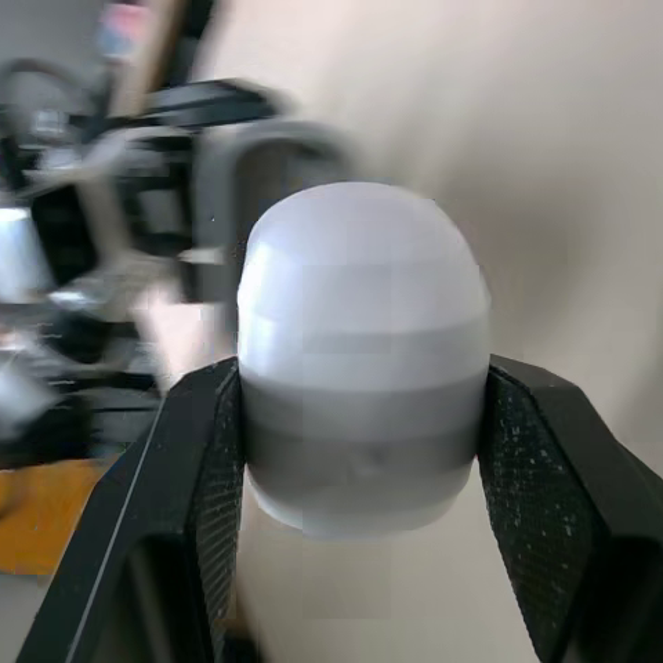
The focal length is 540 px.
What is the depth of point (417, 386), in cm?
7.9
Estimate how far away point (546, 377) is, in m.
0.080
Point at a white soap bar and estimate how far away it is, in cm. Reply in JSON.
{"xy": [358, 332], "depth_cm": 7.8}
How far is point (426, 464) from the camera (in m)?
0.084
